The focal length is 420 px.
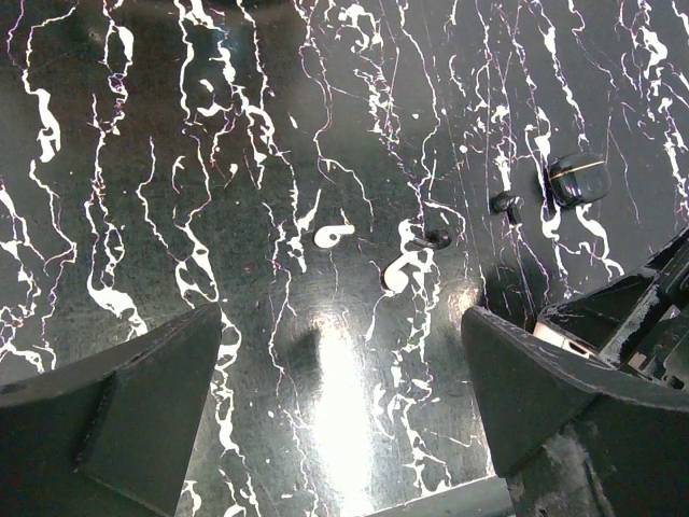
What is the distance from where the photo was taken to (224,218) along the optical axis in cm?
29.9

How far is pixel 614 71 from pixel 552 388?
0.44 m

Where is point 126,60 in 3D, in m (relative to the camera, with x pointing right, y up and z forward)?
(-0.160, 0.146, 0.302)

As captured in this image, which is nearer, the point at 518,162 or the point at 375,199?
the point at 375,199

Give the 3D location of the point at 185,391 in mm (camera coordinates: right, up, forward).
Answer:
(-45, -36, 116)

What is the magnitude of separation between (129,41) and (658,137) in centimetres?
47.6

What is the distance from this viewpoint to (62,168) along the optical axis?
11.02 inches

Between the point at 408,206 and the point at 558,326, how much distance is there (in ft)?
0.47

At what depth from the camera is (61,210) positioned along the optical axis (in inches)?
10.84

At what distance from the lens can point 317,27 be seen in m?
0.34

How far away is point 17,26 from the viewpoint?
0.947 feet

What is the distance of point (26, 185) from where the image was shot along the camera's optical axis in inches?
10.75

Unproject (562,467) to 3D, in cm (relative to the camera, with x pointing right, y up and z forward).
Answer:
(4.3, -4.0, 8.2)

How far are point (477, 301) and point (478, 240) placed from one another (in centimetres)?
4.9

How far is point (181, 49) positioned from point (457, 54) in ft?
0.75

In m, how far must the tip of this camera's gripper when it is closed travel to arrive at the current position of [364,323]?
0.16

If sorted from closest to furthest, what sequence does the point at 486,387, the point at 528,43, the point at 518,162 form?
the point at 486,387, the point at 518,162, the point at 528,43

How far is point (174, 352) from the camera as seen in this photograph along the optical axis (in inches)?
4.30

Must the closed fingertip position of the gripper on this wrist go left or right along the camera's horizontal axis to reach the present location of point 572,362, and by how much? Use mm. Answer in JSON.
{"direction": "right", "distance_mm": 53}

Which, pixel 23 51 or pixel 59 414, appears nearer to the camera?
pixel 59 414

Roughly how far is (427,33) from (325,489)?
0.37 metres

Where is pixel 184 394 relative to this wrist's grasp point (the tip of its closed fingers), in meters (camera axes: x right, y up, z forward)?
(-0.043, -0.017, -0.034)

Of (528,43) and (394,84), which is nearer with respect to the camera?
(394,84)

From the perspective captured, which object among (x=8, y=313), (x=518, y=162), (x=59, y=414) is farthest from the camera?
(x=518, y=162)

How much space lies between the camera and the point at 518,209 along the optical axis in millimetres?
355

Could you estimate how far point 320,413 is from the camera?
29.2 cm

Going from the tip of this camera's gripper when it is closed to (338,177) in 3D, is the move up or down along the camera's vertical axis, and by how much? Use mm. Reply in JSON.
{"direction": "up", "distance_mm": 85}
